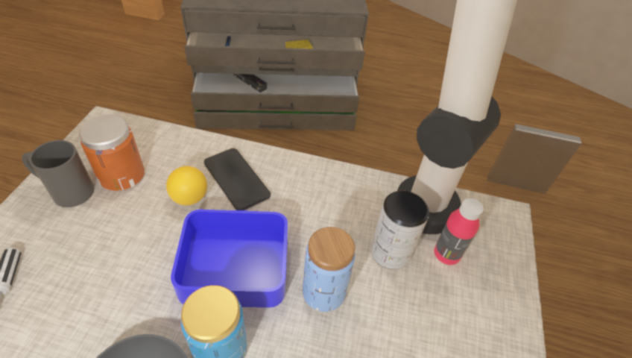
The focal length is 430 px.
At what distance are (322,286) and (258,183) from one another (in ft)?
0.880

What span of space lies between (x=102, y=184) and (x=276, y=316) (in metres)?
0.382

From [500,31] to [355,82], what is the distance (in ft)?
5.258

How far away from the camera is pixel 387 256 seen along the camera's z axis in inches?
25.75

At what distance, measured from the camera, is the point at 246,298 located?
604 mm

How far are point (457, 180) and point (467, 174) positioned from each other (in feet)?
4.449

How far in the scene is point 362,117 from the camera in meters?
2.163

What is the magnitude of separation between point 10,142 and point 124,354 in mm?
1779

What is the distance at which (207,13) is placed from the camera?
176.0 cm

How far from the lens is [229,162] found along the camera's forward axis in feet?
2.629

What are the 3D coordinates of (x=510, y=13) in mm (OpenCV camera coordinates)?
(220, -187, 484)

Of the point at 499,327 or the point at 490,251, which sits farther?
the point at 490,251

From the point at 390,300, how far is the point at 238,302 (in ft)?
0.816

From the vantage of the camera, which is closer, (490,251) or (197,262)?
(197,262)

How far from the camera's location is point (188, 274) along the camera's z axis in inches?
25.54

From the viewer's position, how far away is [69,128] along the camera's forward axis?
1.975m

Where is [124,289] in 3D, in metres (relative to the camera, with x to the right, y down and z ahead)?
(-0.280, 0.161, 0.630)

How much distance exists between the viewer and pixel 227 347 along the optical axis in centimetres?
50.2

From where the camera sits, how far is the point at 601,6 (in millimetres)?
2207

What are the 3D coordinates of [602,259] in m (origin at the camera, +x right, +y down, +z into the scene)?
(1.121, 0.314, 1.683)
